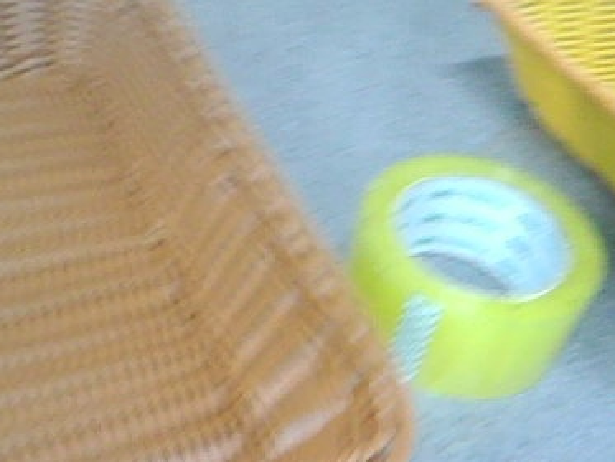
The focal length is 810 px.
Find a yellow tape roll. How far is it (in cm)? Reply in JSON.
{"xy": [439, 215], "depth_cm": 39.8}
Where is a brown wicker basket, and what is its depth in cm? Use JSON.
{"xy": [81, 294], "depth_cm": 32.8}
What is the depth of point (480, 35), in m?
0.569
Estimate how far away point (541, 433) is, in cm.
34.8
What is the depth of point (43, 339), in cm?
31.0
